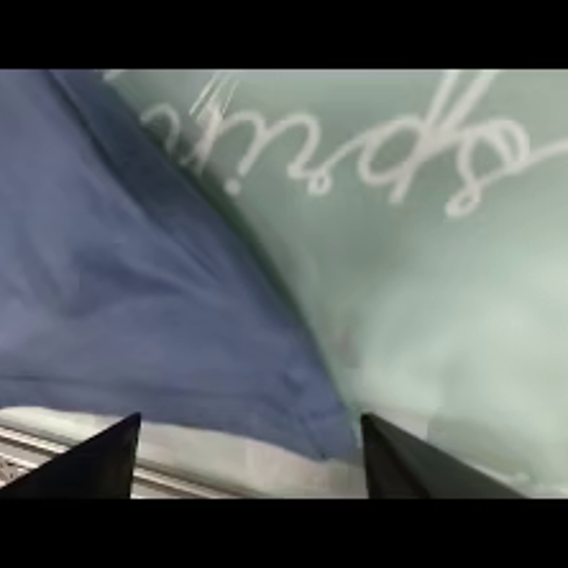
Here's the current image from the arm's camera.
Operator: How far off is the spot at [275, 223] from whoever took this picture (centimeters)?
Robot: 16 centimeters.
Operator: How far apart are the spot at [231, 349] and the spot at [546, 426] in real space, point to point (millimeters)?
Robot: 108 millimeters.
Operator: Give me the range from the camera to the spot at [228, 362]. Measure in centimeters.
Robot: 22 centimeters.
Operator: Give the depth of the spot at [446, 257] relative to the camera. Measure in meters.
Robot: 0.15 meters.
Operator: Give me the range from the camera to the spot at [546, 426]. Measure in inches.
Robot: 8 inches.
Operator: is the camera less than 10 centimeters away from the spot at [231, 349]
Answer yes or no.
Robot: No.
